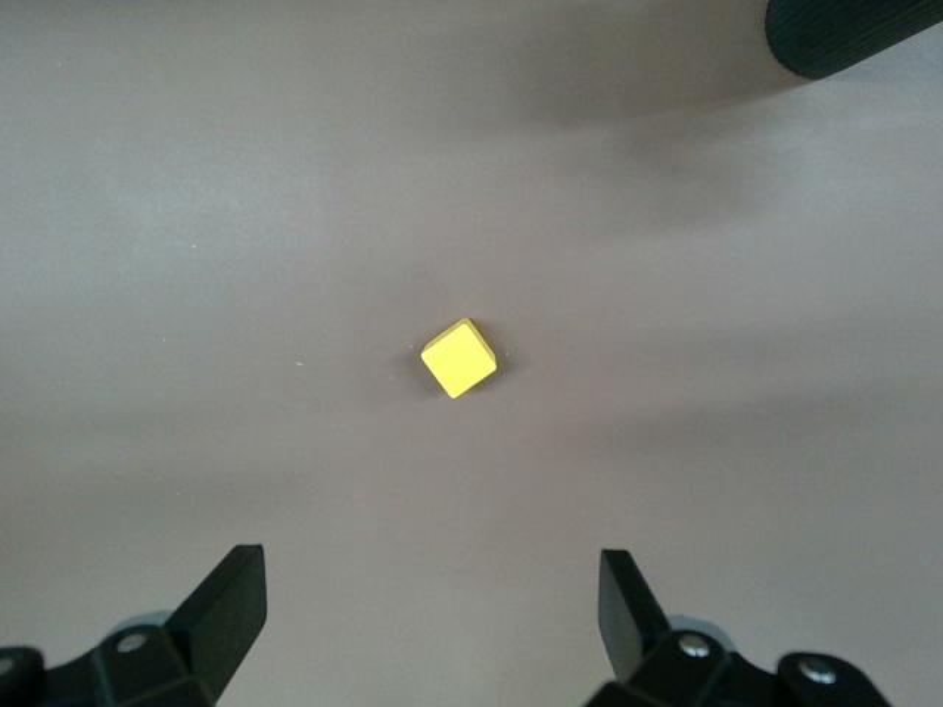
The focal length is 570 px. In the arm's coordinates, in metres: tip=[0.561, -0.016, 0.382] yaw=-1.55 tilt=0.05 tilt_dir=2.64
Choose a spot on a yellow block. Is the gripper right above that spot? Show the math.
Yellow block: at (460, 360)
Spot straight below the gripper: (468, 364)
Gap right in the image ~ -0.007 m
Gap up in the image ~ 0.004 m
Image right, in the arm's axes = (cos(yaw), sin(yaw)) = (cos(-1.55), sin(-1.55)) = (0.021, -1.000)
Image up, in the arm's axes = (-sin(yaw), cos(yaw)) = (1.000, 0.021)
Move = gap right * image right + gap up * image up = -0.007 * (0.021, -1.000) + 0.004 * (1.000, 0.021) = (0.004, 0.007) m
Goal = tip + move = (0.561, -0.016) + (0.004, 0.007) = (0.565, -0.009) m
Distance to move = sqrt(0.004**2 + 0.007**2) = 0.008 m
Lined up (within 0.02 m)? 0.008 < 0.02, so yes
